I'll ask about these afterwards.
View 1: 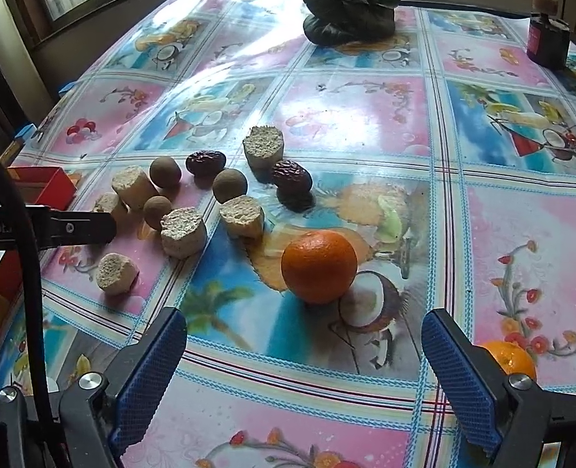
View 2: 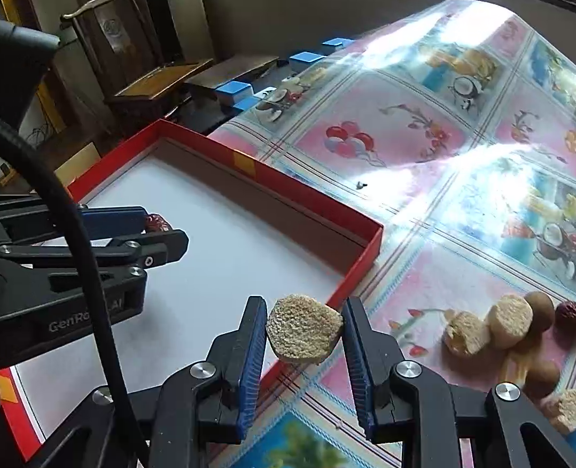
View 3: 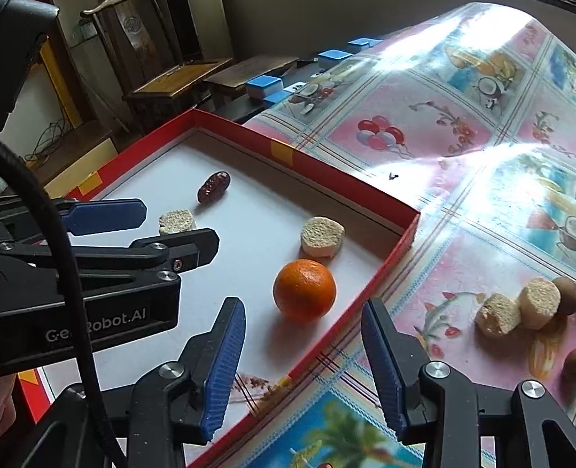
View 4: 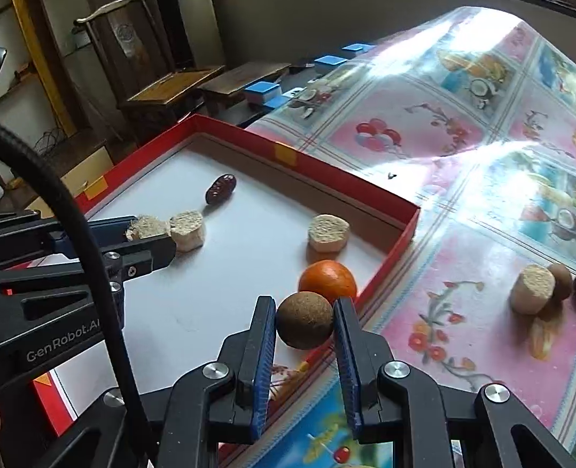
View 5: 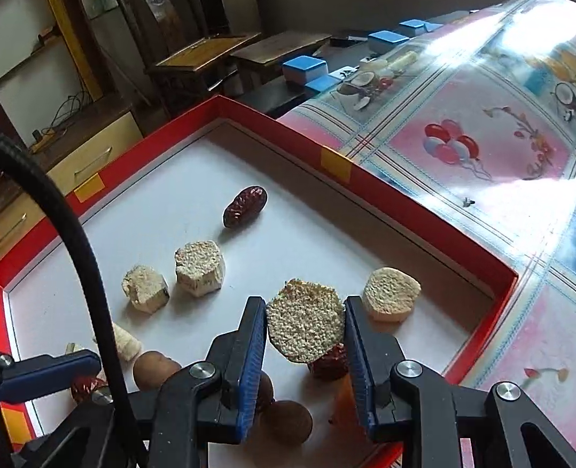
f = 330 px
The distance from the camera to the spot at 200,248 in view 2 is 232 millimeters.
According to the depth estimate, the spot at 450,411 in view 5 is 61 millimeters from the camera.
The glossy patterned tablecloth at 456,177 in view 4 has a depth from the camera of 267 millimeters.
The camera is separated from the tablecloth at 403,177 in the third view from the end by 266 millimeters.
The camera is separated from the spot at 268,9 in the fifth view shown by 1576 millimeters.
